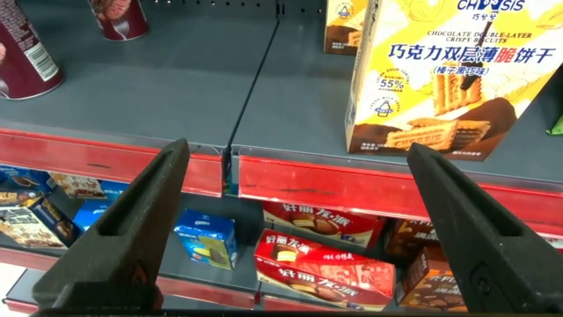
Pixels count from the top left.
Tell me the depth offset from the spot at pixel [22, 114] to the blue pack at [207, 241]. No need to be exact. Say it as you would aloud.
twenty-five centimetres

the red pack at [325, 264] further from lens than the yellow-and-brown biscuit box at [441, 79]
yes

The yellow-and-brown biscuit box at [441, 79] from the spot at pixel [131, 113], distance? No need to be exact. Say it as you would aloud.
twenty-nine centimetres

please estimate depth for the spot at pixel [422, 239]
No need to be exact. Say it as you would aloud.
fifty-five centimetres

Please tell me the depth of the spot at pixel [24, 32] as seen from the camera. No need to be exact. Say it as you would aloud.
twenty-eight centimetres

